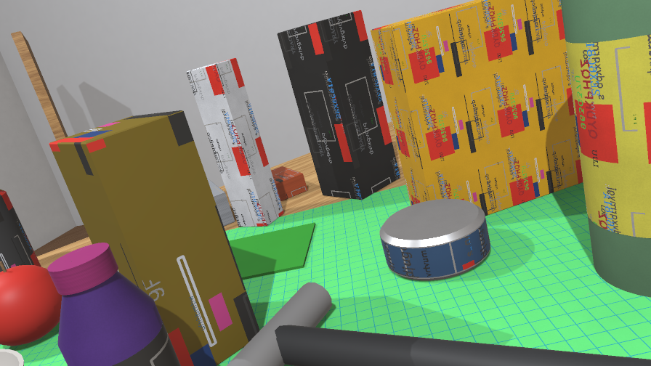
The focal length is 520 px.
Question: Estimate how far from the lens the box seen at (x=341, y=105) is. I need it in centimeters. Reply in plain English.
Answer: The box seen at (x=341, y=105) appears at a camera distance of 57.7 cm.

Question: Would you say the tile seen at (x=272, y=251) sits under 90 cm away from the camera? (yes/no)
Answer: Yes

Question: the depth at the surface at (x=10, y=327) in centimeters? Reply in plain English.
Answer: The camera's distance to the surface at (x=10, y=327) comes out to 44.6 cm.

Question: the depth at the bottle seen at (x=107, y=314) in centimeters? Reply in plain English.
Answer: In this image, the depth of the bottle seen at (x=107, y=314) is roughly 25.3 cm.

